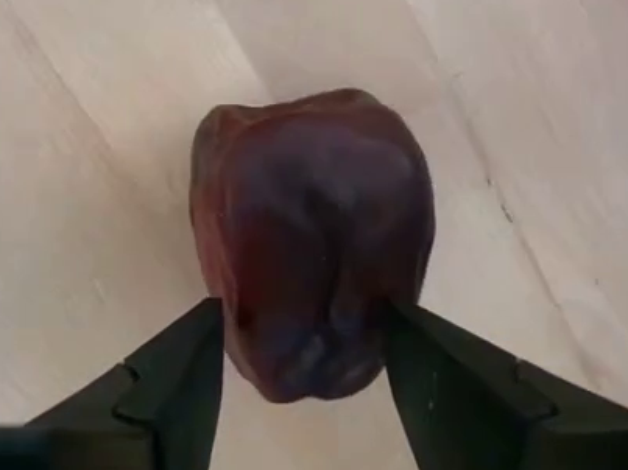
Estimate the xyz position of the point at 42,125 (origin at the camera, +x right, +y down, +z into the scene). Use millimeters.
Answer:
(-75, -31, 133)

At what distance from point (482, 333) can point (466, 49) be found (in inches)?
3.44

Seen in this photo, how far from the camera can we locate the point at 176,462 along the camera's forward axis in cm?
6.6

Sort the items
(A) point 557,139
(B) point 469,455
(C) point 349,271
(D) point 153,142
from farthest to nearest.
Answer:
1. (A) point 557,139
2. (D) point 153,142
3. (C) point 349,271
4. (B) point 469,455

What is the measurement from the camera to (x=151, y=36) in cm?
13.3

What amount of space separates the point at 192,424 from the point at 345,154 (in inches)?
2.05

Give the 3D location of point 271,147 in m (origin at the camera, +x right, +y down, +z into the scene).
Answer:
(-0.008, -0.016, 0.091)

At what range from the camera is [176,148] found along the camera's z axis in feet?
0.46

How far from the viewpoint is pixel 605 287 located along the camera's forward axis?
0.17m

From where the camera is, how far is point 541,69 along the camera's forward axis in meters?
0.15

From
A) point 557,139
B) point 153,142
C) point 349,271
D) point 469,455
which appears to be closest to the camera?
point 469,455

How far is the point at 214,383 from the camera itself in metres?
0.09

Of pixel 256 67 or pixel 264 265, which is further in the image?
pixel 256 67

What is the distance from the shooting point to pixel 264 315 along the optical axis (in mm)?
94

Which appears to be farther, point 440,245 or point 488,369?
point 440,245

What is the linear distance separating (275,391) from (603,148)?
127 mm

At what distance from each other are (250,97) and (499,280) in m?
0.10

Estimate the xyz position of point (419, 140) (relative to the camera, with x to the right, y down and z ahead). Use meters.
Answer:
(0.030, -0.028, 0.152)

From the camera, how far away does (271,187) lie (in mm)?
89

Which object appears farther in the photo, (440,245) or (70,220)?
(440,245)

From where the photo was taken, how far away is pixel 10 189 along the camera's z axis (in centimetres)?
13.4

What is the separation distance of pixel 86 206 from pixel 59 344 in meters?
0.04

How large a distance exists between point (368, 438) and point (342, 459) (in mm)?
11
